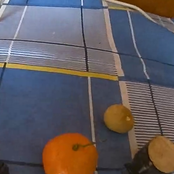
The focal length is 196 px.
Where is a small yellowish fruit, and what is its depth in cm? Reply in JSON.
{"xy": [118, 118], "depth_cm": 16.8}
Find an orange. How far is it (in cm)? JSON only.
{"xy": [69, 160], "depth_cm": 12.8}
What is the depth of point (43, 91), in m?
0.20
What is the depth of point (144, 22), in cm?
27.4
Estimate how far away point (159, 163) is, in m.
0.14
